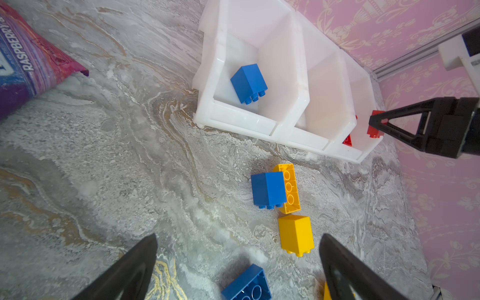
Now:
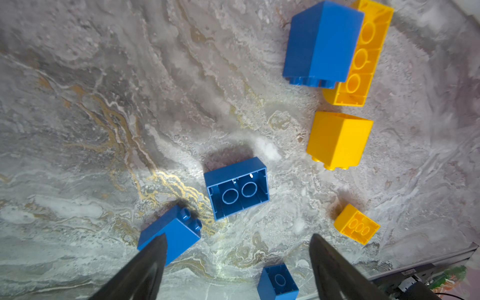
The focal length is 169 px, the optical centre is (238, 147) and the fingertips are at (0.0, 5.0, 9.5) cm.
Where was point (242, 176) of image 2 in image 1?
[248, 284]
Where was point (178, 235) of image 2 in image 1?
out of view
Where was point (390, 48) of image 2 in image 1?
[299, 173]
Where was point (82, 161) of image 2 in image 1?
out of view
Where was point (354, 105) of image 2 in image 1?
[296, 210]
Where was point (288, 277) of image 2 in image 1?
out of view
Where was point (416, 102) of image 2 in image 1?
[326, 194]
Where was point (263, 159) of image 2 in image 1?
[257, 264]
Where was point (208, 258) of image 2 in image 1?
out of view
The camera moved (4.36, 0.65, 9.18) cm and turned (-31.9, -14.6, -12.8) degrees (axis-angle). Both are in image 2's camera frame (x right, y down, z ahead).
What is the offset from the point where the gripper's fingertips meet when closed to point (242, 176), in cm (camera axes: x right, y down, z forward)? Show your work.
Same point in image 1: (248, 284)
Lens distortion: small, but non-square pixels can throw off triangulation
Depth ≈ 13.8 cm
Right of the camera = (x - centre x) × depth / focal length = (242 - 238) × 13.8 / 169 = 0.3 cm
Down from the camera = (y - centre y) × depth / focal length = (176 - 147) × 13.8 / 169 = 2.4 cm
From the fingertips = (right, down, depth) - fingertips = (0.3, 2.4, 13.8) - (0.0, 5.0, 9.5) = (0.3, -2.6, 4.3) cm
If I closed now, would that point be between the fingertips? no
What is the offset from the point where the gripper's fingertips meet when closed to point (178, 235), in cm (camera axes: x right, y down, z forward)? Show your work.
Same point in image 1: out of view, so can't triangulate
Depth ≈ 13.8 cm
Right of the camera ≈ -4.9 cm
Down from the camera ≈ 6.8 cm
From the fingertips = (right, down, depth) - fingertips = (-4.9, 6.8, 13.8) - (0.0, 5.0, 9.5) = (-4.9, 1.8, 4.3) cm
If I closed now, would that point be between the fingertips? no
